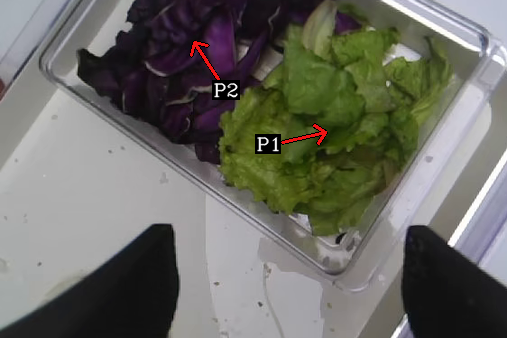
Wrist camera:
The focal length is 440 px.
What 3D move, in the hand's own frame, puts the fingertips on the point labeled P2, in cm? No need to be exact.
left: 6 cm / up: 3 cm / forward: 16 cm

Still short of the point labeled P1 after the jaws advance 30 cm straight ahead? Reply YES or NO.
NO

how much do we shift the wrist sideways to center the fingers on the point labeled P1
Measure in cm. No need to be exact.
right: 2 cm

